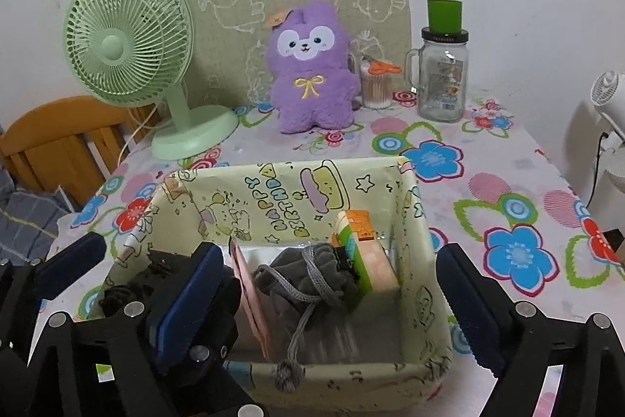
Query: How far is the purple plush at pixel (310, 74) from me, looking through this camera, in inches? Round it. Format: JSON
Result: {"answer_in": 17}
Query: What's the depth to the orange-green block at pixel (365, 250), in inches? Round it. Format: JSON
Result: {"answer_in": 8}
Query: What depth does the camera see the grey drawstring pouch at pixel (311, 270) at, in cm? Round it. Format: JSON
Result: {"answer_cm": 17}
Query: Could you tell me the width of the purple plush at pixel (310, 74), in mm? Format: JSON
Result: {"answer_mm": 127}
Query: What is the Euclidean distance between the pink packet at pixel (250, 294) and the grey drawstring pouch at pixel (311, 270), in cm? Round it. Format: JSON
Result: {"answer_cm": 4}
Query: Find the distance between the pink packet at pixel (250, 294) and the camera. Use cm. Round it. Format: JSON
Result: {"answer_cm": 17}
